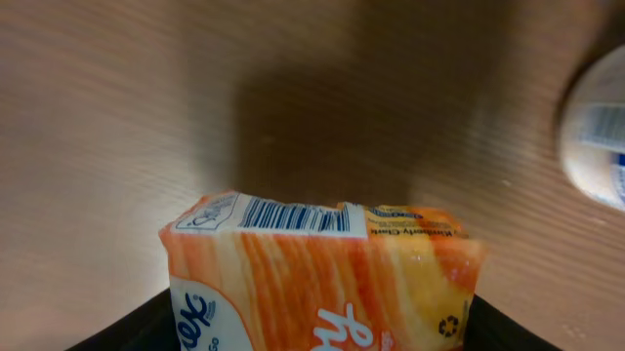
further back: pixel (260, 300) or pixel (495, 47):
pixel (495, 47)
pixel (581, 225) rearward offset from pixel (353, 58):
1.1 in
nearer of pixel (466, 145) and pixel (422, 323):
pixel (422, 323)
pixel (15, 150) z-depth:
4.4 in
